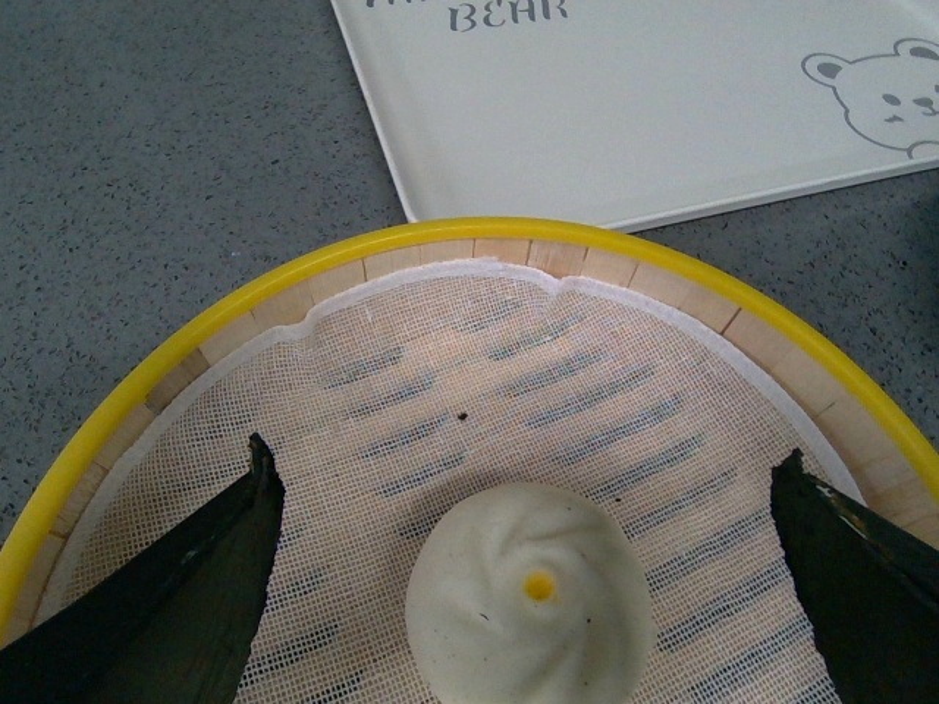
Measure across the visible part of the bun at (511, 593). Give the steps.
Real size ≈ 5.5 cm
Edges: (407, 593), (647, 593)
Apparent size = 647 − 407 = 240 px
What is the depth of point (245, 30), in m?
0.338
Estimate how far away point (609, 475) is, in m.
0.172
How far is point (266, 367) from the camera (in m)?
0.173
